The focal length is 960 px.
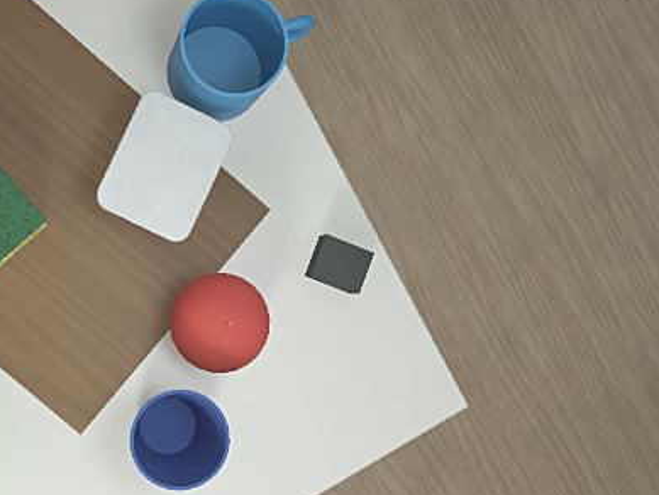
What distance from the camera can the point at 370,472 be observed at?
5.227ft

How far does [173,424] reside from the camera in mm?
815

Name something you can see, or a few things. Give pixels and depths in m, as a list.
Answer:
- mug (231, 51): 0.849 m
- cup (180, 439): 0.816 m

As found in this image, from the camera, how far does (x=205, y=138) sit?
0.774 m

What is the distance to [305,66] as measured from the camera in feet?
5.268

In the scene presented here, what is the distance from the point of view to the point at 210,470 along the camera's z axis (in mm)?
738

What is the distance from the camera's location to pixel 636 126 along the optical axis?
175.4 cm

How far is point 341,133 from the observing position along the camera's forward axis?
1.615 meters
